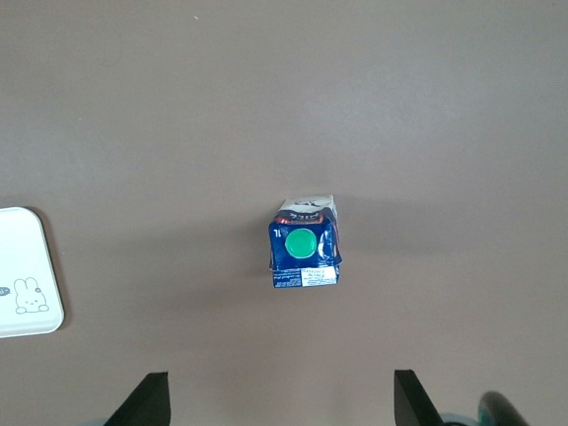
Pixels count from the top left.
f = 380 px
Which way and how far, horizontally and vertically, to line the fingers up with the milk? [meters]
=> 0.011 metres to the right and 0.016 metres up should do it.
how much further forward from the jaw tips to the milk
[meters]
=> Still 0.249 metres.
